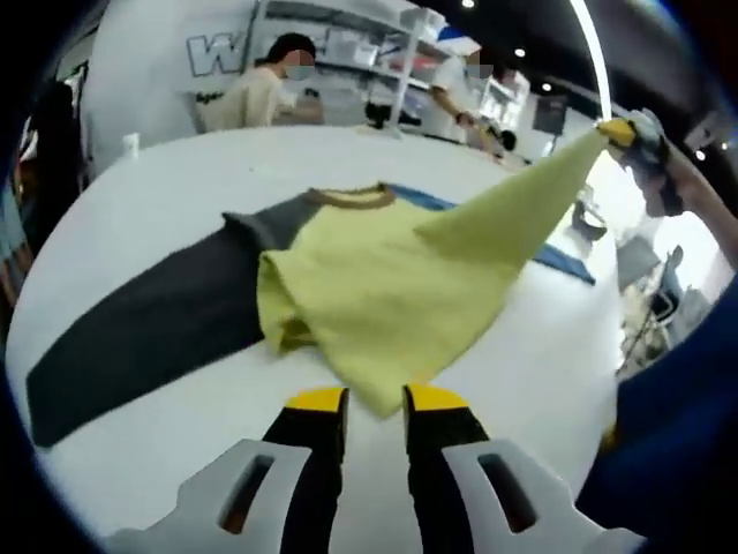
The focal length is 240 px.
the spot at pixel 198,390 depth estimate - 109 mm
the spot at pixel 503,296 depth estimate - 238 mm
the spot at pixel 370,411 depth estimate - 129 mm
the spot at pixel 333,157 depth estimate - 503 mm
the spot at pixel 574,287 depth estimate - 308 mm
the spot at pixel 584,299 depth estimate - 291 mm
